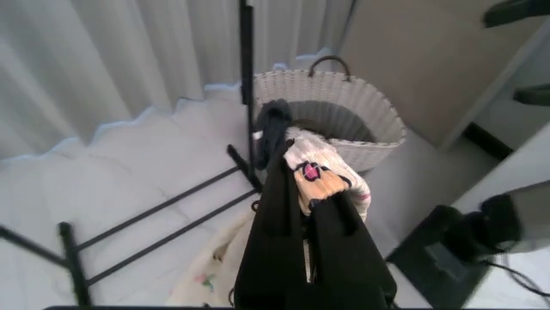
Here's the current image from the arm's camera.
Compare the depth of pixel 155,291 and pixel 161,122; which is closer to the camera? pixel 155,291
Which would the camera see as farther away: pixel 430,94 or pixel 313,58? pixel 313,58
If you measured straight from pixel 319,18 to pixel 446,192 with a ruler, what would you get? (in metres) about 1.19 metres
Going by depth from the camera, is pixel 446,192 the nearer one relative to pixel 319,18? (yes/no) yes
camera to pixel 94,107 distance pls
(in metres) about 1.28 metres
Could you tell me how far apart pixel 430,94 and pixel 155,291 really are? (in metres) about 1.43 metres
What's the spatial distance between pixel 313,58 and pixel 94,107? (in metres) about 1.30 metres
